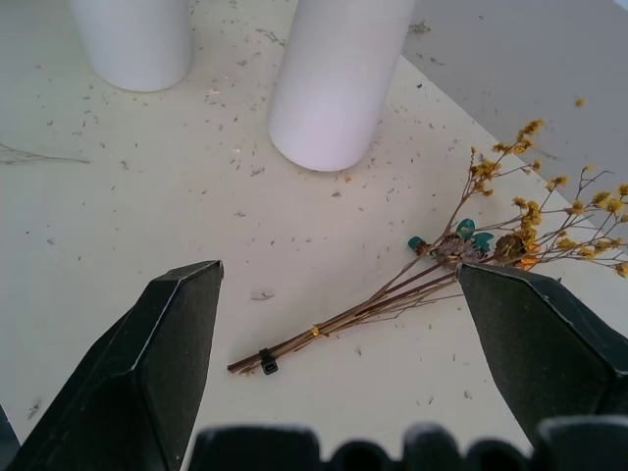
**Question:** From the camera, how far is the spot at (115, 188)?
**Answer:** It's 10.1 inches away.

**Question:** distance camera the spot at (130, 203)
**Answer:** Its depth is about 10.1 inches.

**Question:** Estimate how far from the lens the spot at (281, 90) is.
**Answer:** I'd estimate 10.4 inches.

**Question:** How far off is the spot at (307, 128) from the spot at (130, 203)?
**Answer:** My estimate is 5.0 inches.

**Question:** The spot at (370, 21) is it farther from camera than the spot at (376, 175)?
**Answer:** No

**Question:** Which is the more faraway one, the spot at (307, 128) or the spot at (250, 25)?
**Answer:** It would be the spot at (250, 25).

